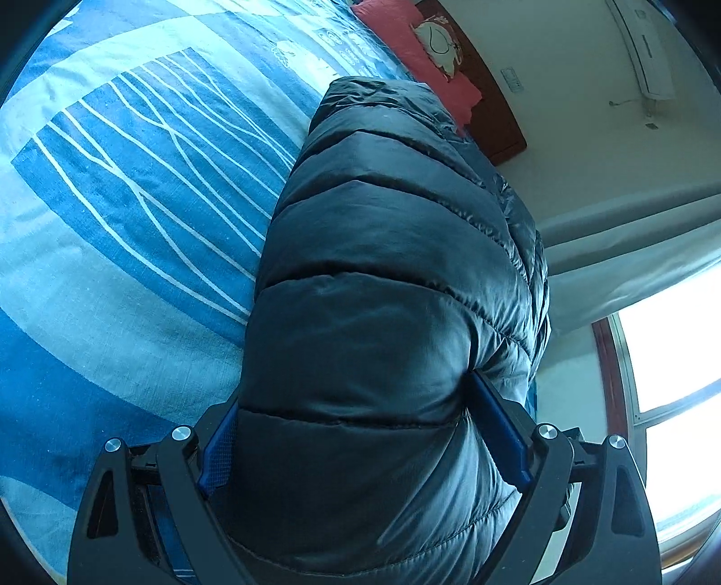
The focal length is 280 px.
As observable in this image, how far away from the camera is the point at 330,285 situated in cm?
8.9

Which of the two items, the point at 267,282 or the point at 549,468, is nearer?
the point at 549,468

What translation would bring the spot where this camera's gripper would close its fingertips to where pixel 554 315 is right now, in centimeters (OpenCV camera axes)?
(59.8, 0.8, 58.6)

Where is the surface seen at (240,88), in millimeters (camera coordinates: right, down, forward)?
(-81, -142, 130)

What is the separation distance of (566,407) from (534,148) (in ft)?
4.982

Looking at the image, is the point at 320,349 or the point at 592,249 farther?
the point at 592,249

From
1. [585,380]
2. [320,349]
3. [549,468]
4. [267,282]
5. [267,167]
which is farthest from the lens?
[585,380]

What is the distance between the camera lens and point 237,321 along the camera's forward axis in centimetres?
10.7

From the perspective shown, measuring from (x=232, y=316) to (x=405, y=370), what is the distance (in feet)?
0.237

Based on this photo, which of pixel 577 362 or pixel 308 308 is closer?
pixel 308 308

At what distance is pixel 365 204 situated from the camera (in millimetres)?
100

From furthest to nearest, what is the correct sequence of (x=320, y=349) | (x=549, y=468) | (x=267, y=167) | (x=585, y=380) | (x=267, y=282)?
(x=585, y=380) → (x=267, y=167) → (x=267, y=282) → (x=320, y=349) → (x=549, y=468)

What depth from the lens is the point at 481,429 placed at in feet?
0.294

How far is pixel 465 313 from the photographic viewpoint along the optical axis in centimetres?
9.7

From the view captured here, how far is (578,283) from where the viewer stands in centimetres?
66.1

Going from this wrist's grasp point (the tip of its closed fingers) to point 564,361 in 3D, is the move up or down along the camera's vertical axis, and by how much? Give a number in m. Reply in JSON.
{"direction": "down", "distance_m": 0.160}

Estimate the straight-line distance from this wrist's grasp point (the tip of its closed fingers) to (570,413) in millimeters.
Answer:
861

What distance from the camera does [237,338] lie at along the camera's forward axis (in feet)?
0.344

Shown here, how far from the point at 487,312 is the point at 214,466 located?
0.112 m

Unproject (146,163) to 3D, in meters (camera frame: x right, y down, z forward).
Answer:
(-0.092, -0.059, 0.079)

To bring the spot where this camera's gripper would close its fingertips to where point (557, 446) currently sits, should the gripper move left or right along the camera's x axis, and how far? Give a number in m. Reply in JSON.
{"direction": "right", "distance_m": 0.058}

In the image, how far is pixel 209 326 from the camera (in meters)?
0.095

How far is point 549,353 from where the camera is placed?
30.47 inches

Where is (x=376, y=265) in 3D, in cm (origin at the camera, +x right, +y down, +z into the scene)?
(0.4, -1.2, 9.0)

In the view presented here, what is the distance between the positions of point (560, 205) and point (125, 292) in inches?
55.41

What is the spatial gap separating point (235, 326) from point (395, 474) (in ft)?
0.270

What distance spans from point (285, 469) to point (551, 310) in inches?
35.05
